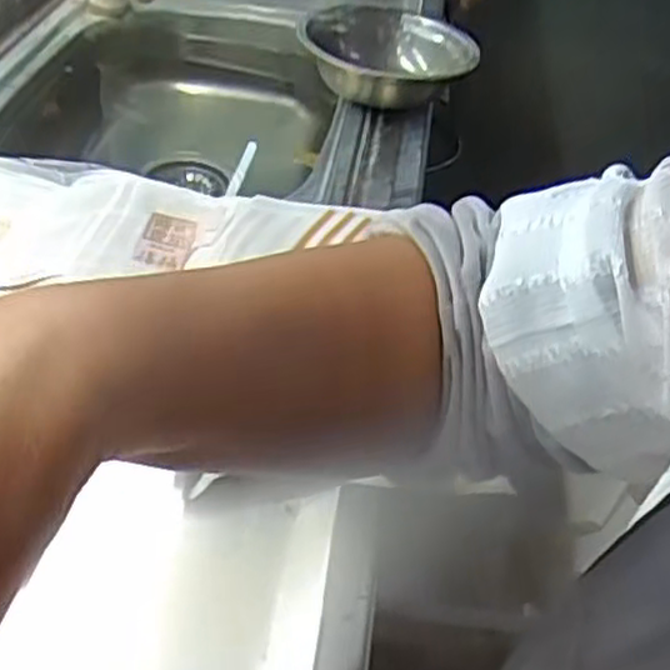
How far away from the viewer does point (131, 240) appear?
589 millimetres

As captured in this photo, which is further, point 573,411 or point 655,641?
point 573,411

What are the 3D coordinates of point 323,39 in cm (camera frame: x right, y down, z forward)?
(-1.1, -26.9, 80.8)

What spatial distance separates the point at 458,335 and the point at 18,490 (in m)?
0.18

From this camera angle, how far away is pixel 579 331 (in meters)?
0.29

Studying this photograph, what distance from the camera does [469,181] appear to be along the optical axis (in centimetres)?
236.0

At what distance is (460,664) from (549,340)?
746 mm

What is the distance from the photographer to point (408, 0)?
3.250 feet

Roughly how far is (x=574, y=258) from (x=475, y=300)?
0.04 metres

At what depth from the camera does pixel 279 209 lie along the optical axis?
2.130ft

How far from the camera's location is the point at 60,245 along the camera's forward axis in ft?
1.89

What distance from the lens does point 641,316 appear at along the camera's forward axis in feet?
0.91

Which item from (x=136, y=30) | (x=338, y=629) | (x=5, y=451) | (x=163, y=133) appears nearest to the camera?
(x=5, y=451)

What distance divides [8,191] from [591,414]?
1.640ft

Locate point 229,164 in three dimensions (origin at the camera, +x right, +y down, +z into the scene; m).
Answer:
(-0.105, -0.169, 0.871)

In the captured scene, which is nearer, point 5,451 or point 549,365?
point 5,451

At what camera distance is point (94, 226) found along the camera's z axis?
589mm

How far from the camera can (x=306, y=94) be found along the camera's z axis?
1.11 meters

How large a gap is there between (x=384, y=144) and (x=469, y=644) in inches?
21.50

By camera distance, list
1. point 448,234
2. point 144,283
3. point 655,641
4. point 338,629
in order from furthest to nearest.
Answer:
1. point 338,629
2. point 448,234
3. point 144,283
4. point 655,641

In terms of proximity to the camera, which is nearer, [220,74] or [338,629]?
[338,629]

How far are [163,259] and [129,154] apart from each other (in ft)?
1.00

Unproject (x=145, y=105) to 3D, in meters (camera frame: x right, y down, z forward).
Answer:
(-0.207, -0.251, 0.962)
